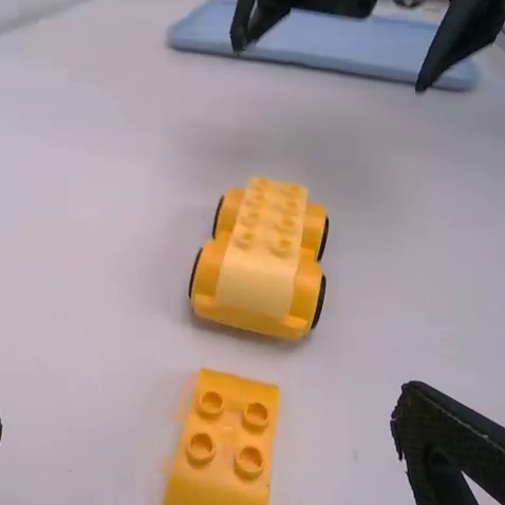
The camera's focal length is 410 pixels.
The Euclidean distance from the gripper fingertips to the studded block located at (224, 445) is 0.052 m.
